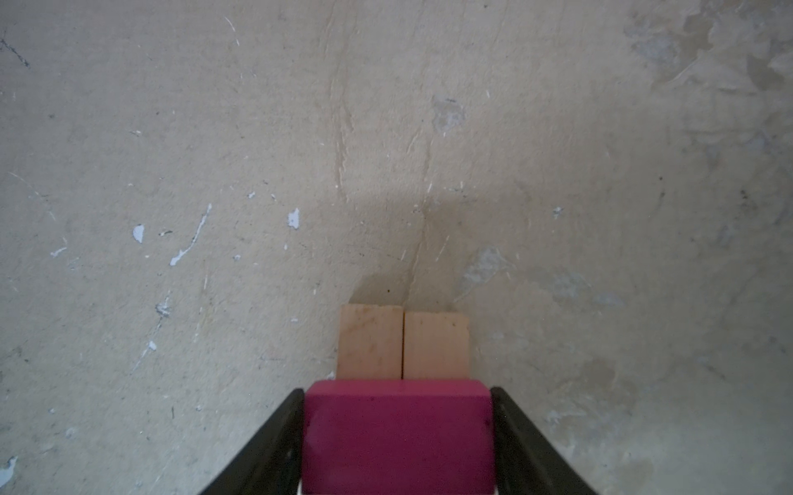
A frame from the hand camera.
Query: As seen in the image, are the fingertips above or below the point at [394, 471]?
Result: The fingertips appear above the point at [394, 471] in the image.
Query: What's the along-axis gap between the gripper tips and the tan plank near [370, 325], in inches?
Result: The forward distance from the fingertips along the gripper's pointing direction to the tan plank near [370, 325] is 0.8 inches.
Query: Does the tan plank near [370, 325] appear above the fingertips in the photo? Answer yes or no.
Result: Yes.
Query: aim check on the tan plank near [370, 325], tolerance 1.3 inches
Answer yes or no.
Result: Yes.
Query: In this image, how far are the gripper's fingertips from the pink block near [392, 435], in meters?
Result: From the end effector fingertips to the pink block near [392, 435] it is 0.018 meters.
